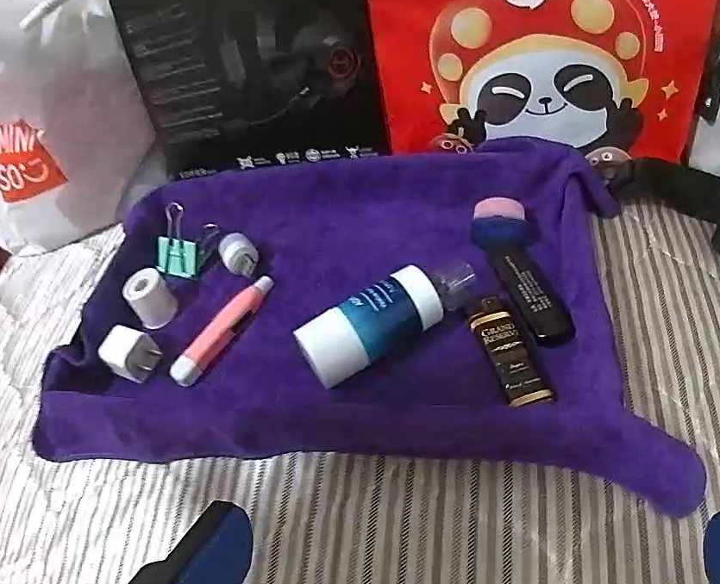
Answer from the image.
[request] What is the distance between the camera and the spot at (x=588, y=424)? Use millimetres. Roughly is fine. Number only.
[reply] 206
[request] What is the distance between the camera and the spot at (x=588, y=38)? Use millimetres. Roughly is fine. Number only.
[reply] 296
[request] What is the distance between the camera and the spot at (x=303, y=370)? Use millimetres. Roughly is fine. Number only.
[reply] 300
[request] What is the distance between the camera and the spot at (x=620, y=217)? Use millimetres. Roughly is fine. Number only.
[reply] 340
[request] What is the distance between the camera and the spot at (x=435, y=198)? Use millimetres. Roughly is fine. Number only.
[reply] 370
